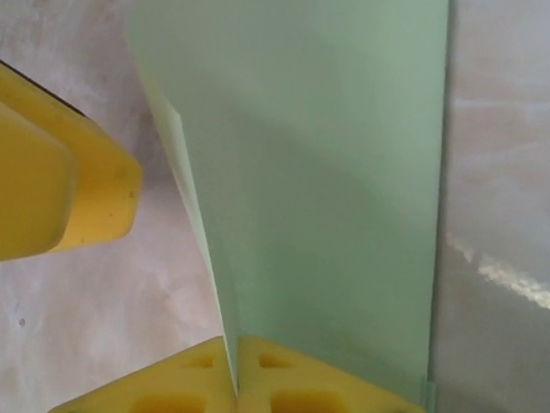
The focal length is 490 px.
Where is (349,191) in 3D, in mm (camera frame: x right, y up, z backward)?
(16, 3, -106)

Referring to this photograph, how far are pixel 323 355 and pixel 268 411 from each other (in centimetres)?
3.6

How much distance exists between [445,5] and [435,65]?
13 millimetres

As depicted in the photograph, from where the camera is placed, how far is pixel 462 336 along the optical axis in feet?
0.28

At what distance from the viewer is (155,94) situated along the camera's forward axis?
163 mm

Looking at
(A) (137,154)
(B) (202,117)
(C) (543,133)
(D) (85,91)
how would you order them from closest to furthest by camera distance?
(C) (543,133), (B) (202,117), (A) (137,154), (D) (85,91)

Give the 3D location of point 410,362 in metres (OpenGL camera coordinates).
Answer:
(0.024, -0.028, -0.090)

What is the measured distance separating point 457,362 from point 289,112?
2.65 inches

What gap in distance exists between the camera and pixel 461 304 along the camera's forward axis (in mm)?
88

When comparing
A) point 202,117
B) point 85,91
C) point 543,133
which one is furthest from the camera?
point 85,91

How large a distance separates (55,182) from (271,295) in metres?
0.06

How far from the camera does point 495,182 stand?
89 millimetres

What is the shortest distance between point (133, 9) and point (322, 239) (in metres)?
0.13

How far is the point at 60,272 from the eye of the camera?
0.18 metres

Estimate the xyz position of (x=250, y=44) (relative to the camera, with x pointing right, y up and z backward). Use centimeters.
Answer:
(-0.7, 4.7, -13.8)

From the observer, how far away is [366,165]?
10.5 cm

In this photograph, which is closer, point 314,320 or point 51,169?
point 51,169

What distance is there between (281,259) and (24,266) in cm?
13.7

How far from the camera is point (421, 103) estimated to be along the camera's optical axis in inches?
3.92

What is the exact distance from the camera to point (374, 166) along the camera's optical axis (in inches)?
4.08

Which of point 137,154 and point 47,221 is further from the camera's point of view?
point 137,154

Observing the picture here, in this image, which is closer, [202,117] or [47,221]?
[47,221]

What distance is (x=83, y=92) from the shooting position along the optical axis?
0.20m
